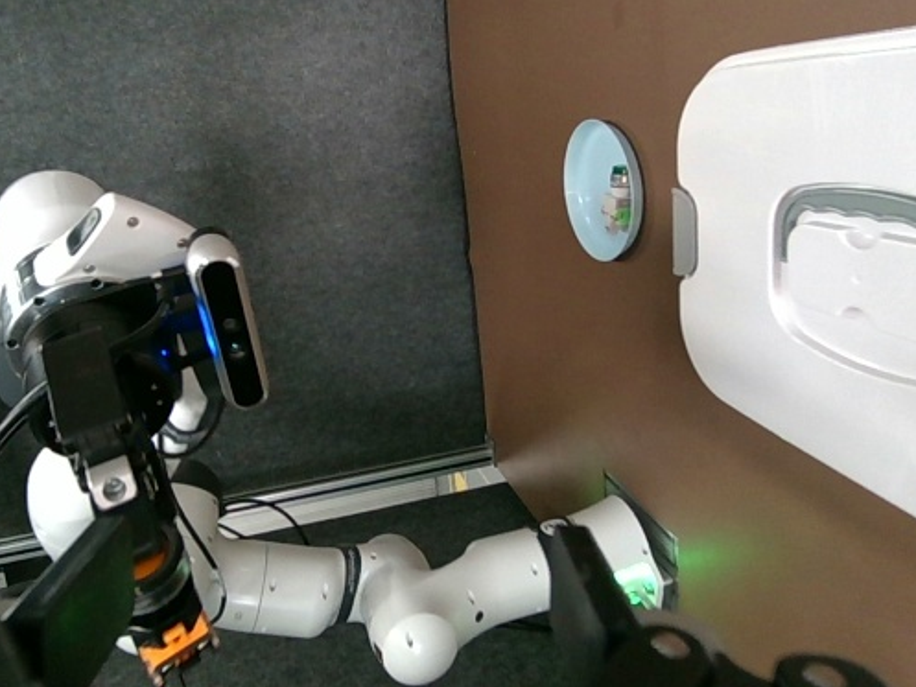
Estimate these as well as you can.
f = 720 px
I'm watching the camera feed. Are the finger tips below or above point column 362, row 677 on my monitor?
Above.
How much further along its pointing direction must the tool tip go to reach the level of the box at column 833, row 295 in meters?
0.222 meters.
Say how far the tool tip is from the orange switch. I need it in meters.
0.254 meters.
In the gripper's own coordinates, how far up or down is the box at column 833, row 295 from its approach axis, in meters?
Up by 0.025 meters.
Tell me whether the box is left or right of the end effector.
Right.
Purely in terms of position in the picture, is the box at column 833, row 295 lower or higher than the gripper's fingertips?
Higher.
